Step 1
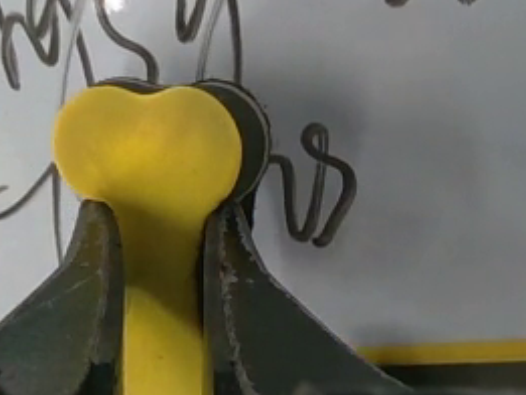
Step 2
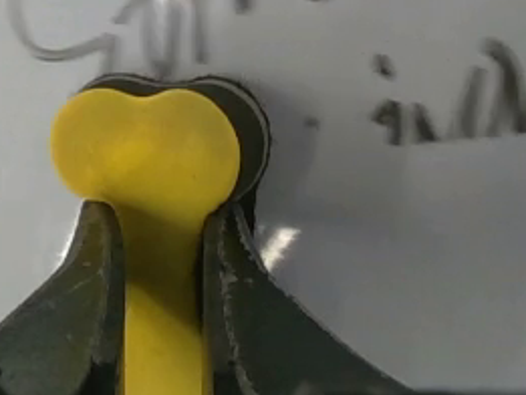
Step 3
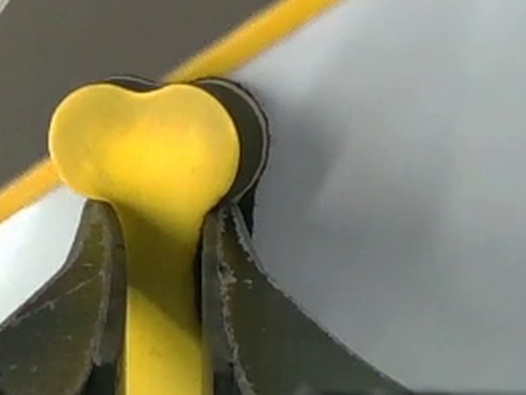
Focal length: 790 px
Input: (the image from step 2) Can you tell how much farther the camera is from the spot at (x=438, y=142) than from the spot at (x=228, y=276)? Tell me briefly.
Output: About 4 cm further away.
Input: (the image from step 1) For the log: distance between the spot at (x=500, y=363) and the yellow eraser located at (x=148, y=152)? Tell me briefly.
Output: About 11 cm.
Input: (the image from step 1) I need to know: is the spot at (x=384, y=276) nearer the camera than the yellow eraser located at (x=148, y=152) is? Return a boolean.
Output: False
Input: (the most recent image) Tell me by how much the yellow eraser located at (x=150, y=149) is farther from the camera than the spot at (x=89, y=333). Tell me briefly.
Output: Roughly 4 cm farther from the camera.
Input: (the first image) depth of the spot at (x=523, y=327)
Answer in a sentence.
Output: It's roughly 19 cm from the lens.
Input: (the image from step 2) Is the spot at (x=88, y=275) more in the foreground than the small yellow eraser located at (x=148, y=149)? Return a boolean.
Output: True
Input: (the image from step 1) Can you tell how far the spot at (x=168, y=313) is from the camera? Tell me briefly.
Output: Roughly 14 cm from the viewpoint.
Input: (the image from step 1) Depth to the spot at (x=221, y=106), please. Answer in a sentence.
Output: The camera is 13 cm from the spot at (x=221, y=106).
